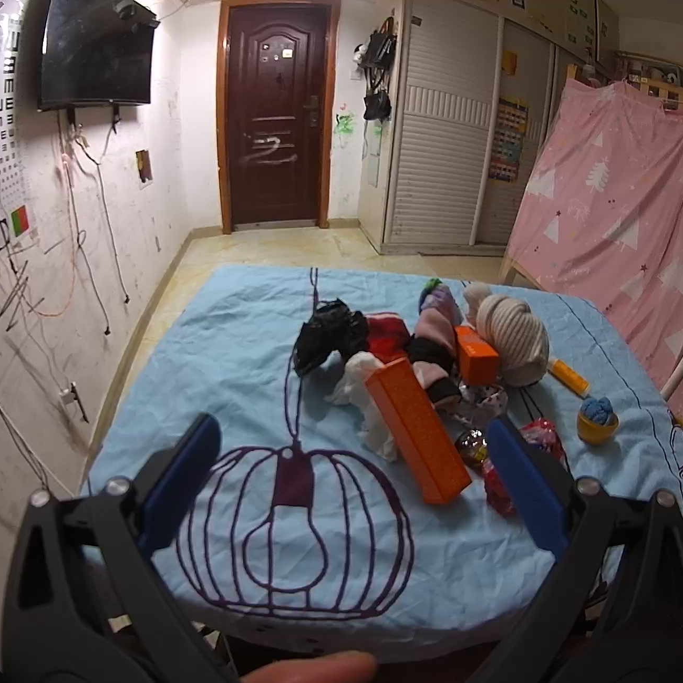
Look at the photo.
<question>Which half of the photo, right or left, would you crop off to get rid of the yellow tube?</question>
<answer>Right.</answer>
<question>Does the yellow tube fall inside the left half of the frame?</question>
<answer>No.</answer>
